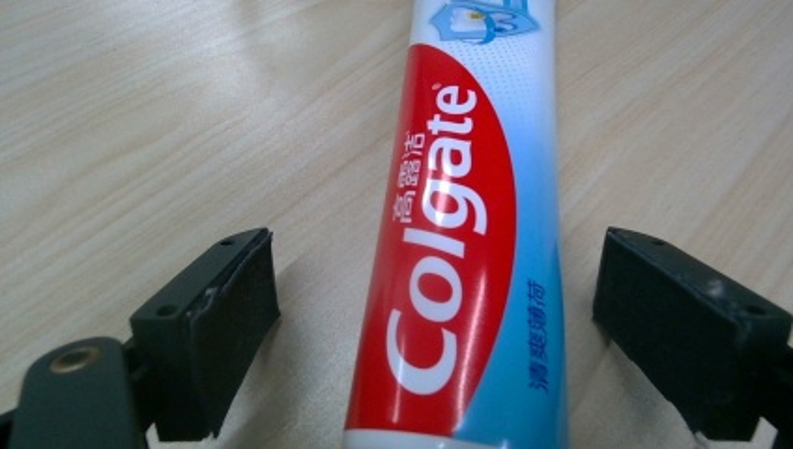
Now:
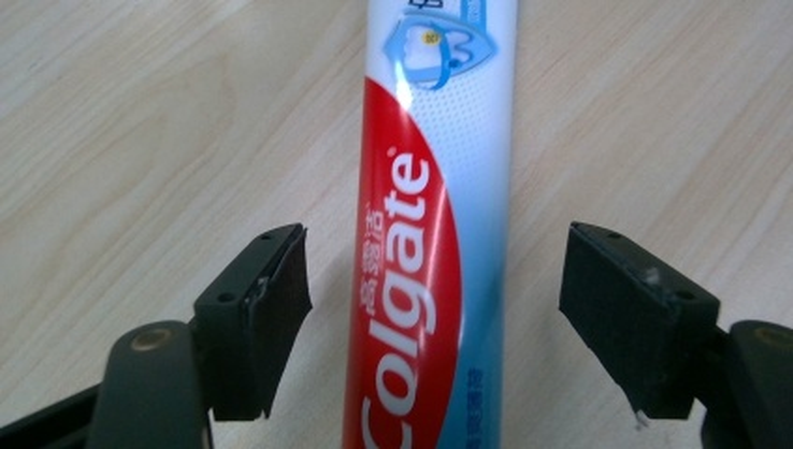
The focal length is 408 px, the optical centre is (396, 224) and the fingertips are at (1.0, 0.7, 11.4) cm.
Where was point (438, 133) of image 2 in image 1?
[485, 72]
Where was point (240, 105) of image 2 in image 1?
[279, 81]
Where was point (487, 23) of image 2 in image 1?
[528, 9]
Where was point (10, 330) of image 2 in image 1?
out of view
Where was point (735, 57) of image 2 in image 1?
[767, 77]
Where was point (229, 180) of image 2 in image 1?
[256, 140]
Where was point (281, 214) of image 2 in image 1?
[305, 174]
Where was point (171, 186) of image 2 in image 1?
[195, 141]
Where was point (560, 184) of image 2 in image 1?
[603, 169]
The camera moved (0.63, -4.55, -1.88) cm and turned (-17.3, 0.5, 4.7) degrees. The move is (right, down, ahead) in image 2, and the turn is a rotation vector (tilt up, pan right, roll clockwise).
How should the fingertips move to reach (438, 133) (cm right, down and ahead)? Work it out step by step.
In image 1: (485, 72)
Lens distortion: small
With the camera's turn undone = (485, 72) rotated by (17.3, -0.5, -4.7) degrees = (477, -100)
Disparity in y = -100 - 133 = -233 px
Pixels from centre = -100 - 224 = -324 px
Depth = (focal length * move down - pixels from centre * move ahead) / disparity = (408 * (-4.55) - (-324) * (-1.88)) / (-233) = (-1856.4 - 609.12) / (-233) = -2465.52 / (-233) = 10.6 cm
Right of the camera = (x - centre x) * depth / focal length = (438 - 396) * 10.6 / 408 = 1.1 cm
Down from the camera = (y - centre y) * depth / focal length = (133 - 224) * 10.6 / 408 = -2.4 cm
Offset = (right, down, depth) - fingertips = (1.1, -2.4, 10.6) - (1.0, 0.7, 11.4) = (0.1, -3.1, -0.8) cm
Is that point where the fingertips would close? no
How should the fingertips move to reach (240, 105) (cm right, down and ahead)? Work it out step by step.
In image 1: (279, 81)
Lens distortion: small
With the camera's turn undone = (279, 81) rotated by (17.3, -0.5, -4.7) degrees = (236, -67)
Disparity in y = -67 - 105 = -172 px
Pixels from centre = -67 - 224 = -291 px
Depth = (focal length * move down - pixels from centre * move ahead) / disparity = (408 * (-4.55) - (-291) * (-1.88)) / (-172) = (-1856.4 - 547.08) / (-172) = -2403.48 / (-172) = 14.0 cm
Right of the camera = (x - centre x) * depth / focal length = (240 - 396) * 14.0 / 408 = -5.4 cm
Down from the camera = (y - centre y) * depth / focal length = (105 - 224) * 14.0 / 408 = -4.1 cm
Offset = (right, down, depth) - fingertips = (-5.4, -4.1, 14.0) - (1.0, 0.7, 11.4) = (-6.4, -4.8, 2.6) cm
Is that point where the fingertips would close? no
